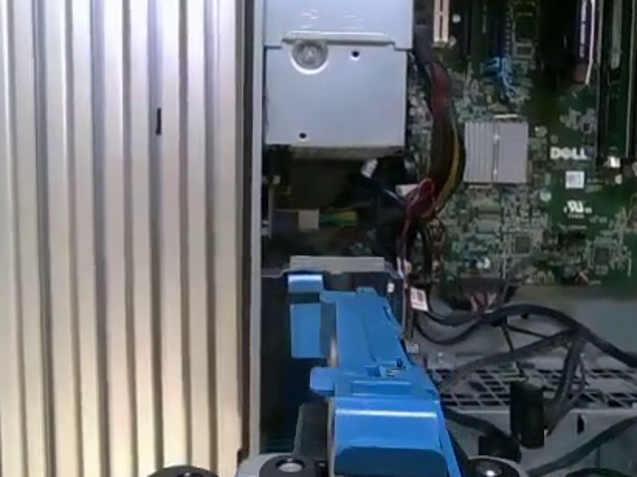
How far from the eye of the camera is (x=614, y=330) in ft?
1.482

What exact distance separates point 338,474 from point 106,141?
1.278ft

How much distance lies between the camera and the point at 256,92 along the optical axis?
0.274 m

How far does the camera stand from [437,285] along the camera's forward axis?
0.442m

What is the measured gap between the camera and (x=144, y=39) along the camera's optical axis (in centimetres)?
43.6

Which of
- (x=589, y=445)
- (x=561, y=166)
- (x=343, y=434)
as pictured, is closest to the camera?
(x=343, y=434)

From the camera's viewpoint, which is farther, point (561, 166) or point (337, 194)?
point (561, 166)

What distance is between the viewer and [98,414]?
0.454 m

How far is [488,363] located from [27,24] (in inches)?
16.17

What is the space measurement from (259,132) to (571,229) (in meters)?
0.266

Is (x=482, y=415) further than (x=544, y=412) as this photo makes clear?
Yes

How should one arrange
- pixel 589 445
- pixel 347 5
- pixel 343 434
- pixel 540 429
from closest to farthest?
pixel 343 434
pixel 540 429
pixel 347 5
pixel 589 445

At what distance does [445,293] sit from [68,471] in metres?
0.308

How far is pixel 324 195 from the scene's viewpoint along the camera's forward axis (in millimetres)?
361

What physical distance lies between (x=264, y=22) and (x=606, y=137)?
10.83 inches

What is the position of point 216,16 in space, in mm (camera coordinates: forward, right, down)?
(436, -73, -158)

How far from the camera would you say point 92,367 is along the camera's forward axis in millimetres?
454

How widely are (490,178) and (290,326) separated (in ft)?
0.669

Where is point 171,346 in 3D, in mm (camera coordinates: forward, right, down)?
(452, -108, 79)

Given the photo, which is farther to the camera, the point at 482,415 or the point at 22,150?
the point at 22,150

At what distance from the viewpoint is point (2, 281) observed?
0.456 metres

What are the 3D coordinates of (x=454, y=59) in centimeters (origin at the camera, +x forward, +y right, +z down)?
(42.6, 9.5, -12.5)

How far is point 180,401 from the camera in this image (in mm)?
454
